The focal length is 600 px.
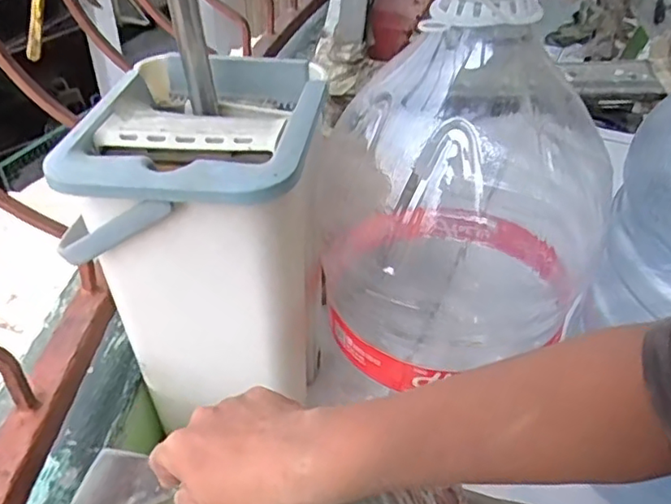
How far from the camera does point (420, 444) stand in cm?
30.2

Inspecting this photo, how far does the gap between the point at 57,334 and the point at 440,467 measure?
1.168ft

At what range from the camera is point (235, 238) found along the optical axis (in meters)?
0.419

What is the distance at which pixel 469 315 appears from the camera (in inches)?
27.51

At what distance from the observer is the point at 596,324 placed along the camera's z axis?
517 mm

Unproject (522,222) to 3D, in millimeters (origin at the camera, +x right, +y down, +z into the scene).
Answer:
(190, -30, 611)

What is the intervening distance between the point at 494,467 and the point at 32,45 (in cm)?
61.1

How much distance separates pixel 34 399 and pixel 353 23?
0.543 meters

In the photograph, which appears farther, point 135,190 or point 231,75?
point 231,75

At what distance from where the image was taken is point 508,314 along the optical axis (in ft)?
2.251

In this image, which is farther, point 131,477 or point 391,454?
point 131,477

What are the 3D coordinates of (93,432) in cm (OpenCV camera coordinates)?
(-20.5, 15.2, 50.7)

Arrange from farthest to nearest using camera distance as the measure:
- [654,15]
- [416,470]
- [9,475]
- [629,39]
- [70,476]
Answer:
[629,39] → [654,15] → [70,476] → [9,475] → [416,470]

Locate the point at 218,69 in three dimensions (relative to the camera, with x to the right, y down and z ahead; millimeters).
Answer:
(-103, -161, 529)

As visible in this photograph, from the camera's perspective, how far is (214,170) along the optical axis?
376 millimetres

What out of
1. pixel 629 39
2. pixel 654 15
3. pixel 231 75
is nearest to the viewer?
pixel 231 75

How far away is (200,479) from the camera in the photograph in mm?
328

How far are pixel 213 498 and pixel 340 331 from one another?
22.6 cm

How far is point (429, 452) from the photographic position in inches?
11.88

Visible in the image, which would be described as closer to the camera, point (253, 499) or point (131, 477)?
point (253, 499)

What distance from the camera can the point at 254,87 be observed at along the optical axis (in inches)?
20.94

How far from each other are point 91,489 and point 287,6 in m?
0.952

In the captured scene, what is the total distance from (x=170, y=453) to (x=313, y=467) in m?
0.088
